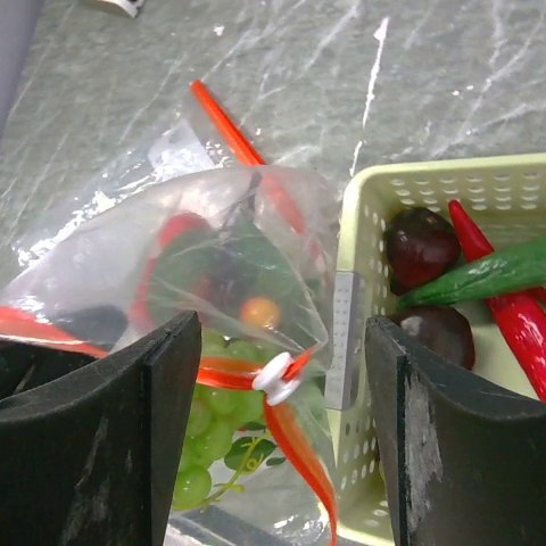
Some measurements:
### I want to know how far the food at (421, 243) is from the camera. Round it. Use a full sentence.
The depth of the food at (421, 243) is 0.28 metres.

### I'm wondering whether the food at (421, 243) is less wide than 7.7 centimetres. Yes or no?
Yes.

